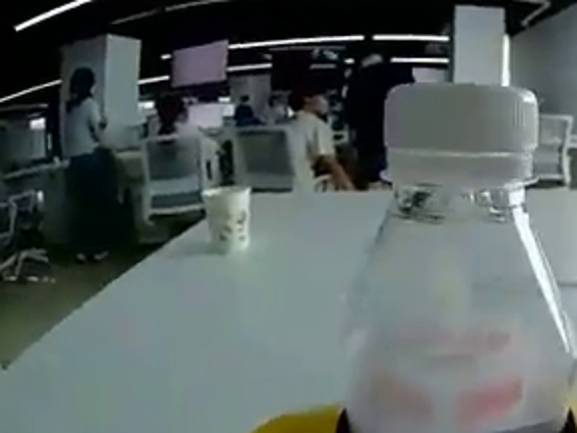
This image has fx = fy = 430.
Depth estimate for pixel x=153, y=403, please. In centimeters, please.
That's 26.6 centimeters.
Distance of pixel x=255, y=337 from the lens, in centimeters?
34.8 centimeters, roughly.
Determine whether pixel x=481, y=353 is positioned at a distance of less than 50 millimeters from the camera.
No.
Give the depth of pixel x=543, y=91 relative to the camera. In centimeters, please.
Approximately 470.6 centimeters.
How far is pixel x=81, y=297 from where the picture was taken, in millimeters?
It's roughly 2583 millimeters from the lens.
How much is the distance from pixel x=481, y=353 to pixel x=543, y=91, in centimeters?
About 591.3 centimeters, straight-line.
